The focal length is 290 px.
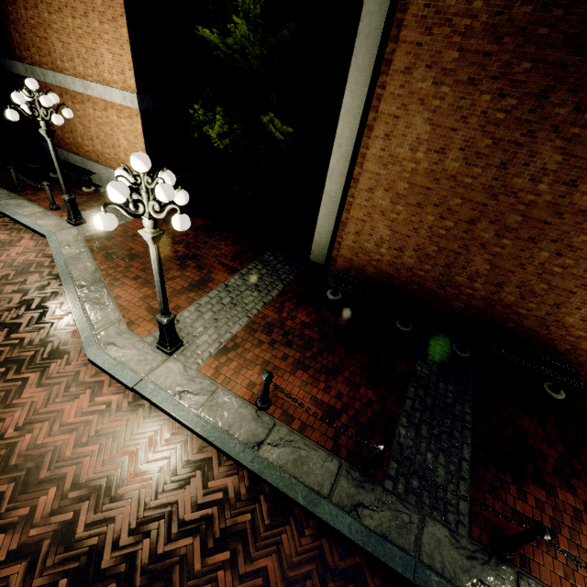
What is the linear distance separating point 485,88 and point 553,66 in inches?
36.1

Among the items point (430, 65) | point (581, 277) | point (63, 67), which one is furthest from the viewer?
point (63, 67)

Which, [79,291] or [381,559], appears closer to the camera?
[381,559]

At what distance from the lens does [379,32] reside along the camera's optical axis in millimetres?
6102

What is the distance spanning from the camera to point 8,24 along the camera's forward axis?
992cm

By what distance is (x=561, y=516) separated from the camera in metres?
4.61

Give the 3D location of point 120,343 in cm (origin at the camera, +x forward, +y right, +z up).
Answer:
(589, -347, -100)

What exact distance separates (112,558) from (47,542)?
2.73ft

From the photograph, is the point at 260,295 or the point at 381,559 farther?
the point at 260,295

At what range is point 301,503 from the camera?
4191 mm

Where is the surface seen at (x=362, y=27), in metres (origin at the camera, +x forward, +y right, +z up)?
(6.19, 1.46, 5.60)

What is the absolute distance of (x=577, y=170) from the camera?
518cm

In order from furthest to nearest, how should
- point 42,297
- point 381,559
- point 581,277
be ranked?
1. point 42,297
2. point 581,277
3. point 381,559

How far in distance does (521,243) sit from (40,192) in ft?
48.3

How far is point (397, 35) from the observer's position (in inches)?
219

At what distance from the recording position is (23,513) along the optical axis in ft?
12.4

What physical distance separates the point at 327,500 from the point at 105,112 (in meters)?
12.6

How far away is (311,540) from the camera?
157 inches

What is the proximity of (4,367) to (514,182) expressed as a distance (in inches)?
398

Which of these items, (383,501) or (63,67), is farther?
(63,67)

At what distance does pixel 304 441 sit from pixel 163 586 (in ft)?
8.00

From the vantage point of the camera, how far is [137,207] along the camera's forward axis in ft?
13.2

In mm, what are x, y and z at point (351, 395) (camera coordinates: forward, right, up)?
(5762, 1143, -2008)
